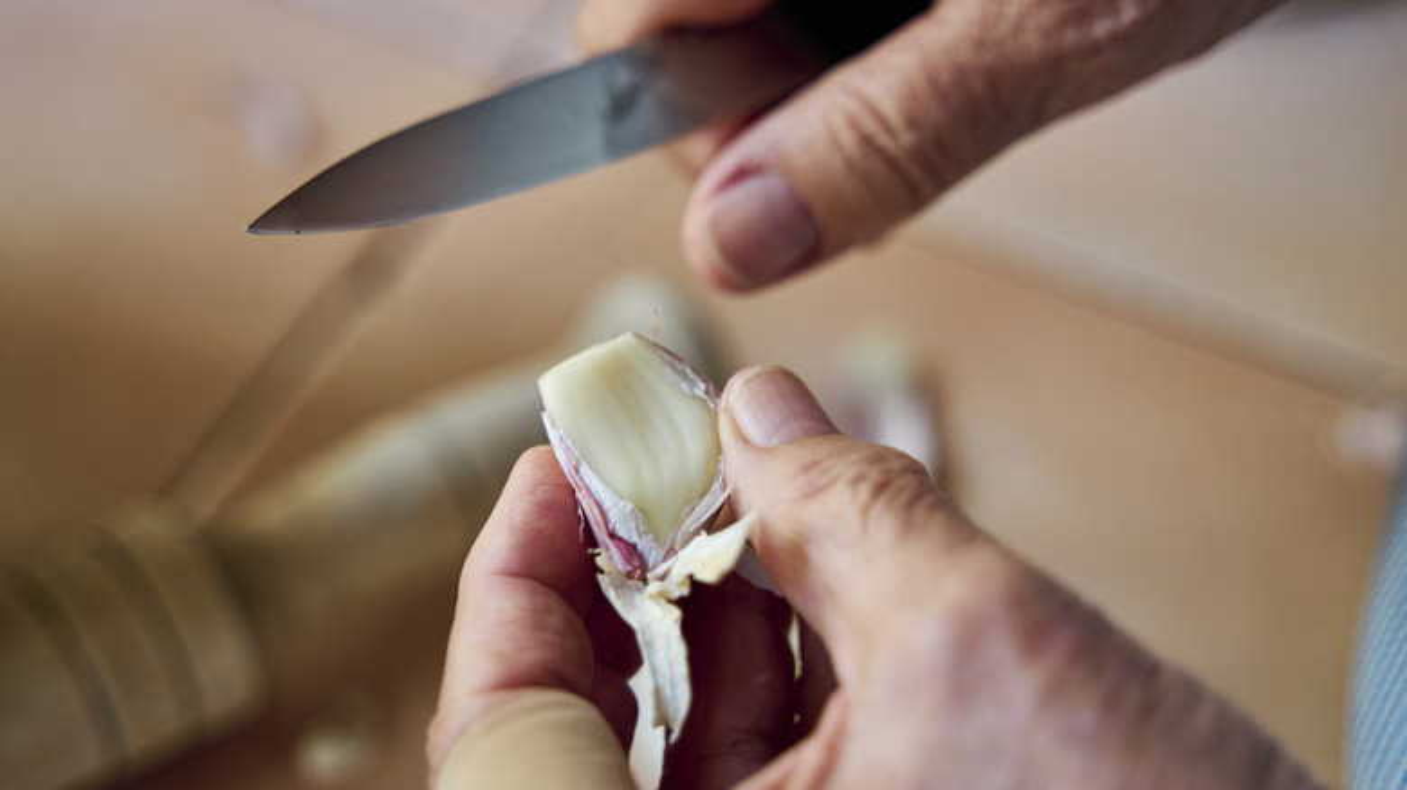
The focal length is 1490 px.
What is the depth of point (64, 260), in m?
0.295
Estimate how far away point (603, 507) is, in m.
0.182
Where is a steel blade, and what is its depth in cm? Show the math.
Pixel: (552, 130)
Edge pixels: (249, 228), (801, 49)
Size in the image = √((801 − 249)² + (228 − 49)²) = 580 px
True size ≈ 8.0 cm
Depth = focal length × true size / size in the image = 1490 × 8.0 / 580 = 20.6 cm
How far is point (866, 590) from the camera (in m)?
0.164
